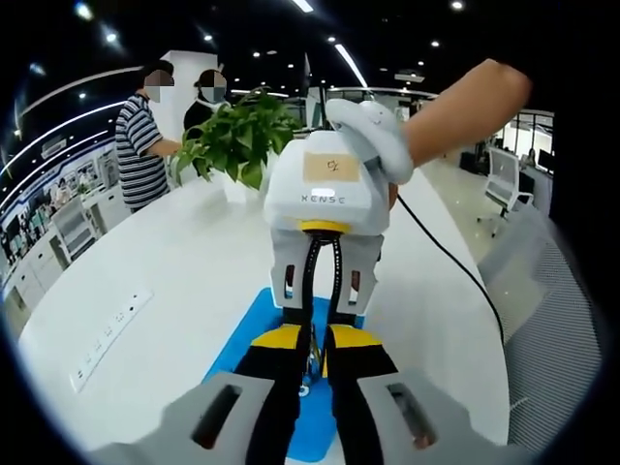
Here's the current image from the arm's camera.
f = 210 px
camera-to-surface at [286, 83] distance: 425.4 centimetres
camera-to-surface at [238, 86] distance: 386.4 centimetres
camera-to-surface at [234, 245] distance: 41.4 centimetres
